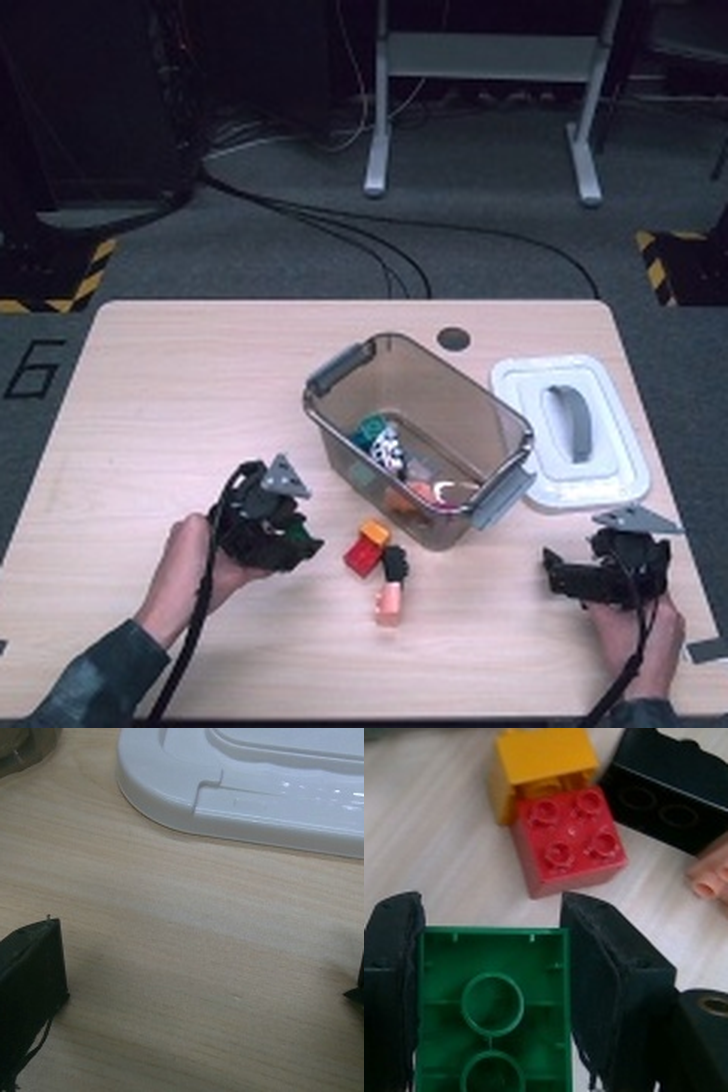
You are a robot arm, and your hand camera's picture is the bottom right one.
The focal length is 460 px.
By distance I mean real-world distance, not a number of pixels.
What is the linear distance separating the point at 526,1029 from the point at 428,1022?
0.019 metres

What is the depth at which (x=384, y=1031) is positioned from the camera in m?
0.073

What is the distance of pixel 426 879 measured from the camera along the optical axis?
0.170 meters

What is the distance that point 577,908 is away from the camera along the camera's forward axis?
0.101m

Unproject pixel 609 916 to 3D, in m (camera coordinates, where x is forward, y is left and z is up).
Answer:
(0.097, -0.012, -0.001)

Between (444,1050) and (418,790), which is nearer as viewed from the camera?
(444,1050)

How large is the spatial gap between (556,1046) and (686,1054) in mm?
27

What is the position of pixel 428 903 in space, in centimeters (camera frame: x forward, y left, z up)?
(16.8, 4.4, 0.2)

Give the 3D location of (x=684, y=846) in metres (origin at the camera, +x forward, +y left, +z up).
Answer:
(0.192, -0.052, 0.025)

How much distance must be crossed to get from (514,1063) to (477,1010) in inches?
0.46

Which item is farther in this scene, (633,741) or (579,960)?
(633,741)

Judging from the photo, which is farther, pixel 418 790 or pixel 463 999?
pixel 418 790

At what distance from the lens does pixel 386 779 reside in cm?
17.8

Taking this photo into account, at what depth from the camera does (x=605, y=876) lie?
6.89 inches

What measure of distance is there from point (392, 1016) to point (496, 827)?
0.120 m

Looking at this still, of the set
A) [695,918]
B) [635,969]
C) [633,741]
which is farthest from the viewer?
[695,918]

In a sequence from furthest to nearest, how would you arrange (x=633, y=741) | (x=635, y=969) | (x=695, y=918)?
(x=695, y=918) > (x=633, y=741) > (x=635, y=969)

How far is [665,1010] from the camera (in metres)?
0.080

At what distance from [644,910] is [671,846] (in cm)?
3.0

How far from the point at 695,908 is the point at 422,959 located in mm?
130

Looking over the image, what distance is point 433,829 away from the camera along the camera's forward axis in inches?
6.94

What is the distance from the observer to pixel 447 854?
0.175 m

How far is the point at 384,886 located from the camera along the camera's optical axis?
16.6 cm
